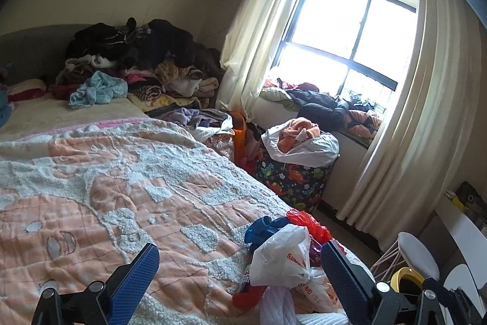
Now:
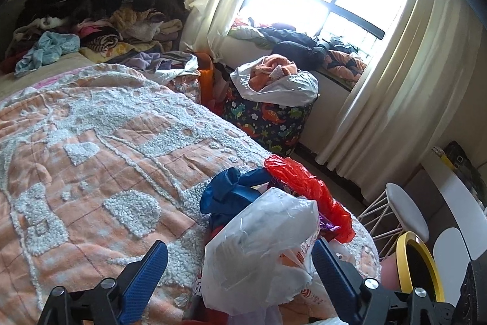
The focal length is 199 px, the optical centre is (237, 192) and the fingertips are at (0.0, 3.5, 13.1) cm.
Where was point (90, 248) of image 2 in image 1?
[174, 254]
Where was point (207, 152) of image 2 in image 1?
[248, 205]
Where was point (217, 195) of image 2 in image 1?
[256, 231]
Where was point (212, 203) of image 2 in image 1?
[253, 237]
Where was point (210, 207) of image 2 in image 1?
[251, 239]
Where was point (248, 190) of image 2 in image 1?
[275, 229]
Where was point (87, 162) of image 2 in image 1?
[165, 201]
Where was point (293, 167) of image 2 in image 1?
[304, 216]
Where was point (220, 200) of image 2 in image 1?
[258, 234]
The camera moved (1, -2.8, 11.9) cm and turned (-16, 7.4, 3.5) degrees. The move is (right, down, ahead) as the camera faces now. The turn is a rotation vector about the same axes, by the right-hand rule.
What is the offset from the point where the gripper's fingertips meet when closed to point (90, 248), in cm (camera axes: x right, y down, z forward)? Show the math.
Same point in image 1: (174, 254)
Lens distortion: too large to triangulate
Estimated depth: about 12.7 cm
Right of the camera: about -12.3 cm
Down from the camera: about 4.7 cm
From the fingertips = (right, down, depth) - fingertips = (-12.3, 4.7, 12.7) - (0.0, 3.5, 13.1) = (-12.3, 1.2, -0.4) cm
Between the fingers? no
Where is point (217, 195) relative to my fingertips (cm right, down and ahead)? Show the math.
Same point in image 1: (256, 231)
Lens distortion: too large to triangulate
Estimated depth: about 18.7 cm
Right of the camera = (x - centre x) * depth / focal length = (217 - 237) * 18.7 / 199 = -1.9 cm
Down from the camera = (y - centre y) * depth / focal length = (195 - 192) * 18.7 / 199 = 0.3 cm
From the fingertips = (right, down, depth) - fingertips = (-1.9, 0.3, 18.7) - (0.0, 3.5, 13.1) = (-1.9, -3.2, 5.6) cm
Between the fingers? no
